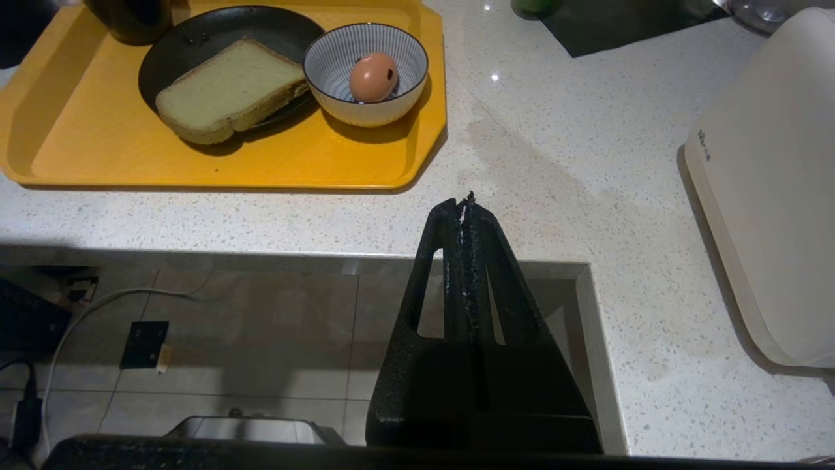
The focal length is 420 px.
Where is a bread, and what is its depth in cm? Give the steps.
Pixel: (244, 83)
Endpoints: (173, 129), (285, 58)
Span in pixels = √((285 − 173)² + (129 − 58)²) = 133 px
True span ≈ 13.0 cm
Distance = focal length × true span ÷ span in pixels = 420 × 13.0 ÷ 133 = 41.1 cm
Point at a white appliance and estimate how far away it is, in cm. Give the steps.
Pixel: (760, 141)
Endpoints: (759, 50), (759, 347)
Span in pixels = 347 − 50 = 297 px
True span ≈ 22.4 cm
Distance = focal length × true span ÷ span in pixels = 420 × 22.4 ÷ 297 = 31.7 cm
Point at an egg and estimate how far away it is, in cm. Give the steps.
Pixel: (372, 80)
Endpoints: (349, 77), (398, 77)
Span in pixels = 398 − 349 = 49 px
True span ≈ 4.6 cm
Distance = focal length × true span ÷ span in pixels = 420 × 4.6 ÷ 49 = 39.4 cm
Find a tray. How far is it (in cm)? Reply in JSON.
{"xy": [85, 138], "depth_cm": 41.2}
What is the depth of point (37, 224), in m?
0.365
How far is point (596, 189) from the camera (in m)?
0.387
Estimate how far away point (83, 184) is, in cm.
37.2
